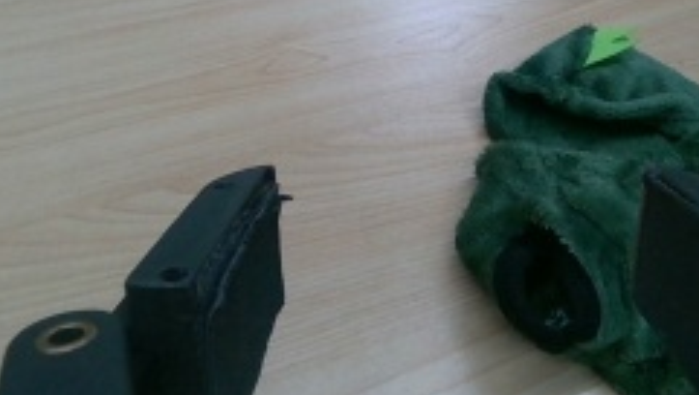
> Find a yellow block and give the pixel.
Not in view
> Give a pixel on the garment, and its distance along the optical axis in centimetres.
(569, 126), 27.2 cm
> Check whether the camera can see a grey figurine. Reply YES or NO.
NO
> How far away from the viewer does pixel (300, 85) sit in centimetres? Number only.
28.4
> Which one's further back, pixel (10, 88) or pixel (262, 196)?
pixel (10, 88)
